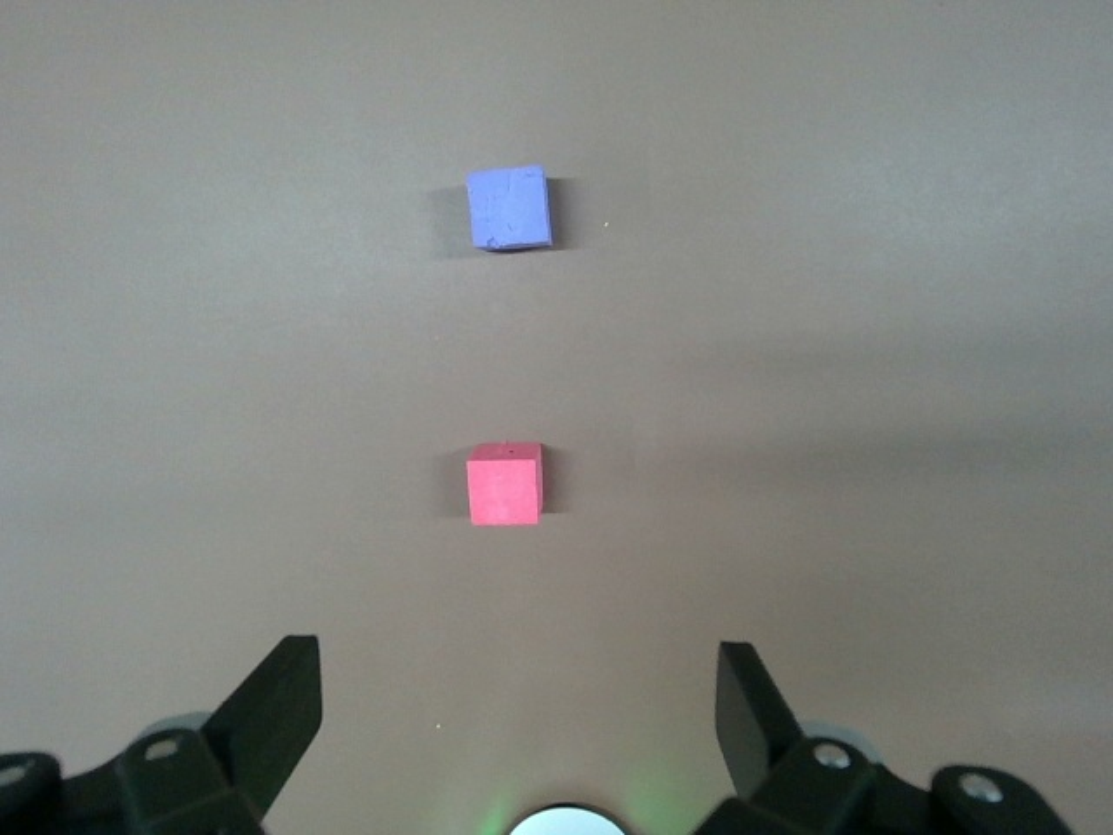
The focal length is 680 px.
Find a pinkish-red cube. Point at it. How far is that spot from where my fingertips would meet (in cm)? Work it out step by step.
Where the fingertips would meet: at (519, 679), depth ≈ 16.4 cm
Pinkish-red cube: at (505, 470), depth ≈ 58.2 cm
Ahead = object depth − fingertip depth = 58.2 − 16.4 = 41.8 cm
Right of the fingertips ≈ -3.8 cm
Down from the fingertips ≈ -2.3 cm
Total distance = √(ahead² + right² + down²) = √(41.8² + (-3.8)² + (-2.3)²) = 42.0 cm
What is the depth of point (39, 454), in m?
0.653
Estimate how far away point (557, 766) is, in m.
0.703
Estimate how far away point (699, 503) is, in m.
0.639
